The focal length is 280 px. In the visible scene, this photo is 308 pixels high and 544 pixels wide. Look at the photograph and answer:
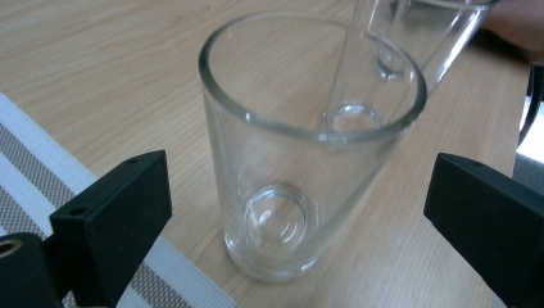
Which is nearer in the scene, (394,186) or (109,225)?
(109,225)

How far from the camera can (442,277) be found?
0.499 feet

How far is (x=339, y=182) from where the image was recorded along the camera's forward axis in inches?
3.00

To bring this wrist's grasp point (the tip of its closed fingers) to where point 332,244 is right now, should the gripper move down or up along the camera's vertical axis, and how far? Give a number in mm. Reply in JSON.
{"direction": "down", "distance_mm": 44}

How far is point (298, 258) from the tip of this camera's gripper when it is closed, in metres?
0.039

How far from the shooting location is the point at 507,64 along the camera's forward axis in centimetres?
30.5

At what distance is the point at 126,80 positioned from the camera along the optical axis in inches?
9.27

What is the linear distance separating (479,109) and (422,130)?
7.3 centimetres

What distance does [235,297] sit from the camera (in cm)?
13.8

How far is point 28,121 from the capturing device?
19.7 cm

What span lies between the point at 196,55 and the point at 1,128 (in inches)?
6.19

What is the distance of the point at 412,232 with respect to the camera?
0.168 metres

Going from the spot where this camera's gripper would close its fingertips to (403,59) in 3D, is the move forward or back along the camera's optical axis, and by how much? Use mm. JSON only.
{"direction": "back", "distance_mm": 23}

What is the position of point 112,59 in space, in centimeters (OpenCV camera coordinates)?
(-14.6, -8.6, 25.2)

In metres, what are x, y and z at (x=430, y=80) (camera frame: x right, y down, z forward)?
(0.082, -0.038, 0.144)

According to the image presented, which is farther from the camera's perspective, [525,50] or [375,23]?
[525,50]

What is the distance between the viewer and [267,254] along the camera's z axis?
0.118 m

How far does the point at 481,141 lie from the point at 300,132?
231 millimetres

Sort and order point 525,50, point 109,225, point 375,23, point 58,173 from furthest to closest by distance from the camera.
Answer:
point 525,50 → point 58,173 → point 375,23 → point 109,225

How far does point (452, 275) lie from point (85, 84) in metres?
0.293

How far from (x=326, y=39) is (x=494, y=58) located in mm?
311

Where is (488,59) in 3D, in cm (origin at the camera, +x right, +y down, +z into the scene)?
(24.1, -10.6, 30.8)

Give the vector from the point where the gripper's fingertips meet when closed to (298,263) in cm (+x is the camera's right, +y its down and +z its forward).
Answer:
(0.2, 4.3, 1.4)

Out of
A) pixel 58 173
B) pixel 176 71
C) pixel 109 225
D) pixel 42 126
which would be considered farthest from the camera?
pixel 176 71

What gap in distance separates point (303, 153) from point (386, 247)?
125 millimetres

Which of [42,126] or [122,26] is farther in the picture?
[122,26]

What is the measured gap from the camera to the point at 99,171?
176mm
